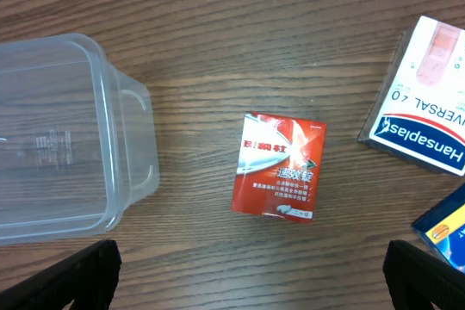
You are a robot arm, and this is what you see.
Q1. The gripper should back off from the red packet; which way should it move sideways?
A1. left

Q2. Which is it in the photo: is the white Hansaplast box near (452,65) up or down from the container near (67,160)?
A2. up

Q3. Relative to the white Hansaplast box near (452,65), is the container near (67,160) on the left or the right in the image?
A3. left

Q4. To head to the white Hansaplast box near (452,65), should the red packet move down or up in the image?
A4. up

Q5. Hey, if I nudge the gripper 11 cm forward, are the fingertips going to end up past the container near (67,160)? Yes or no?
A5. no

